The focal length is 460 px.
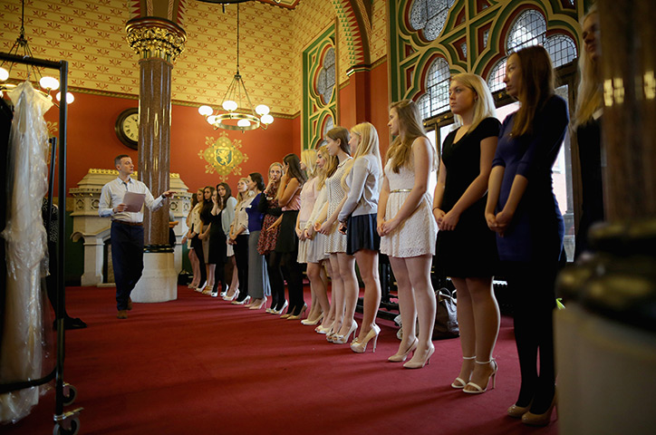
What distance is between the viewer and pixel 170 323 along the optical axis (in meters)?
3.96

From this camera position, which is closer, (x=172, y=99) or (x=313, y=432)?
(x=313, y=432)

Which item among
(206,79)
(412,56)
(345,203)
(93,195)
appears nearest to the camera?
(345,203)

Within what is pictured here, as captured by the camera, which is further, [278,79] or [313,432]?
[278,79]

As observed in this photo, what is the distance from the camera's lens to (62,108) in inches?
62.0

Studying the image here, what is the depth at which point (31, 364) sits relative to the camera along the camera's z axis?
61.0 inches

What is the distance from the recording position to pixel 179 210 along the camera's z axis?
904 centimetres

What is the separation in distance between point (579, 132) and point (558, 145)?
0.28 ft

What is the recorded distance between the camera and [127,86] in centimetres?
934

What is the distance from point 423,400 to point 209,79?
9.50m

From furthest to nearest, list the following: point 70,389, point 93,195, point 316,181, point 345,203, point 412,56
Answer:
point 93,195 > point 412,56 > point 316,181 > point 345,203 > point 70,389

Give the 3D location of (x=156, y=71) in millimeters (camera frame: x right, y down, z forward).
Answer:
(-2257, -1924, 6047)

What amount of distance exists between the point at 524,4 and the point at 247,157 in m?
6.63

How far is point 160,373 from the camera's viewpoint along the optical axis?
7.59ft

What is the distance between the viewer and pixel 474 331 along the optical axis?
6.56 ft

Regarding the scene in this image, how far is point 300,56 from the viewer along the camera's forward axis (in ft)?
34.6

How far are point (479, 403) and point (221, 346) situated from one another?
1740 mm

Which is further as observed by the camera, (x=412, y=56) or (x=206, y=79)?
(x=206, y=79)

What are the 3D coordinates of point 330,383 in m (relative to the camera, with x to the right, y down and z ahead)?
(0.01, 0.76, 2.10)

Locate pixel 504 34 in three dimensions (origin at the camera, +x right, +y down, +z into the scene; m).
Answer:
(2.08, -2.16, 5.43)

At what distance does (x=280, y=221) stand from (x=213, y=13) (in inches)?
309

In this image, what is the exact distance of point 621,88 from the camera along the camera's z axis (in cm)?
31

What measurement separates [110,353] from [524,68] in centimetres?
269
